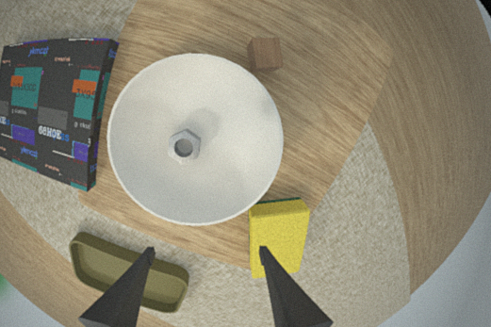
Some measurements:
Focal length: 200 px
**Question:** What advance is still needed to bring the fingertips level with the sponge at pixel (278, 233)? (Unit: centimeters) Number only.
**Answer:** 6.6

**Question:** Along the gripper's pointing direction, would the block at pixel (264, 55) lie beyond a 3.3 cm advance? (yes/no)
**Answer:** Yes

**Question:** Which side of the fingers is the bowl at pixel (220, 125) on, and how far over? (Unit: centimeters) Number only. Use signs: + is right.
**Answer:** +1.4

